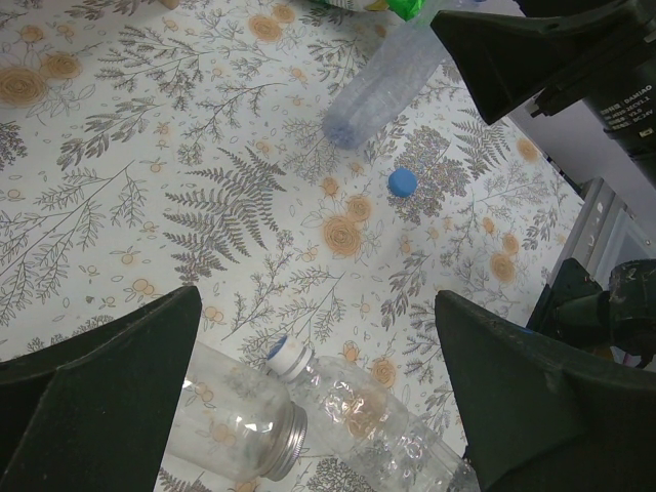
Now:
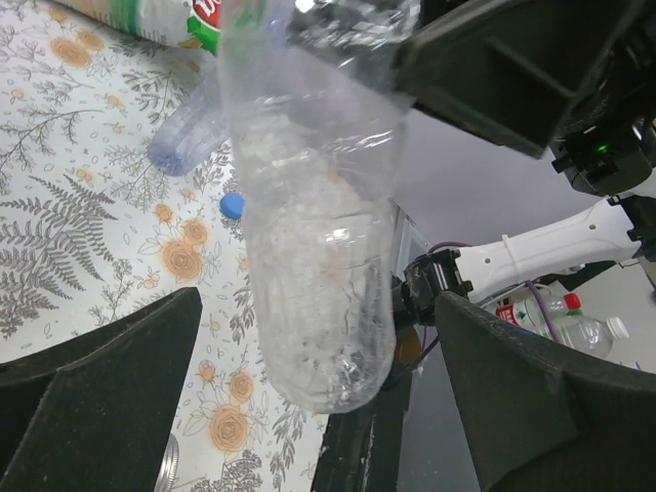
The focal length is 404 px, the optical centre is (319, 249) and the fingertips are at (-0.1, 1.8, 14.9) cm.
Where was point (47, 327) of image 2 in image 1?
[216, 286]
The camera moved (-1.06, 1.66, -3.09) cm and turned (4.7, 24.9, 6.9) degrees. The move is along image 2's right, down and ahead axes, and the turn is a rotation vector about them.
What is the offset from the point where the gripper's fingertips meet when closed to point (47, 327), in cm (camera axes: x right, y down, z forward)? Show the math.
In image 1: (216, 286)
Lens distortion: too large to triangulate
Estimated depth ≈ 30.5 cm
Right of the camera ≈ -20.9 cm
Down from the camera ≈ 6.0 cm
From the fingertips = (right, down, depth) − fingertips = (-20.9, 6.0, 30.5) − (-0.1, 1.8, 14.9) = (-20.8, 4.2, 15.6) cm
Between the fingers? no
